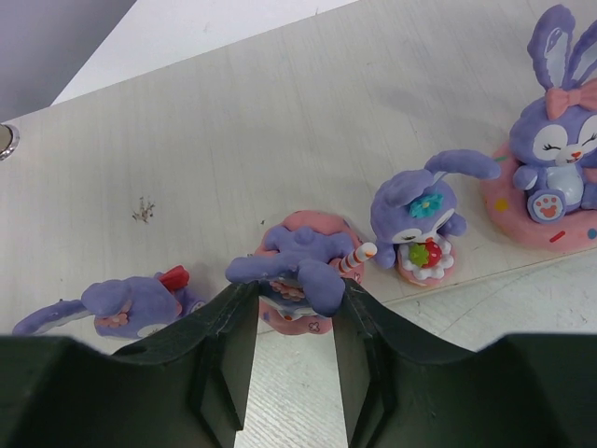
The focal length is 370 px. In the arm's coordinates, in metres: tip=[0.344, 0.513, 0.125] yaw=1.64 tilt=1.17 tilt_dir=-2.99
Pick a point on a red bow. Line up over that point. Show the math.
Red bow: at (583, 97)
Going straight down, the gripper lands at: (289, 269)
Error right in the image ≈ 0.120 m
Error up in the image ≈ 0.065 m
Image right, in the arm's axes = (cos(yaw), sin(yaw)) = (cos(1.64), sin(1.64)) = (-0.069, 0.998)
Image up, in the arm's axes = (-sin(yaw), cos(yaw)) = (-0.998, -0.069)
Move = error right * image right + error up * image up = 0.120 * (-0.069, 0.998) + 0.065 * (-0.998, -0.069) = (-0.073, 0.115) m
New position = tip + move = (0.344, 0.513) + (-0.073, 0.115) = (0.271, 0.628) m
Length of the move = sqrt((-0.073)^2 + 0.115^2) = 0.136 m
Already lined up (within 0.02 m)? 0.136 >= 0.02, so no
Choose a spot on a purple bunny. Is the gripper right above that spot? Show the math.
Purple bunny: at (554, 133)
Going straight down, the gripper lands at: (289, 269)
Error right in the image ≈ 0.111 m
Error up in the image ≈ 0.053 m
Image right, in the arm's axes = (cos(yaw), sin(yaw)) = (cos(1.64), sin(1.64)) = (-0.069, 0.998)
Image up, in the arm's axes = (-sin(yaw), cos(yaw)) = (-0.998, -0.069)
Move = error right * image right + error up * image up = 0.111 * (-0.069, 0.998) + 0.053 * (-0.998, -0.069) = (-0.061, 0.107) m
New position = tip + move = (0.344, 0.513) + (-0.061, 0.107) = (0.283, 0.620) m
Length of the move = sqrt((-0.061)^2 + 0.107^2) = 0.123 m
Lined up (within 0.02 m)? 0.123 >= 0.02, so no
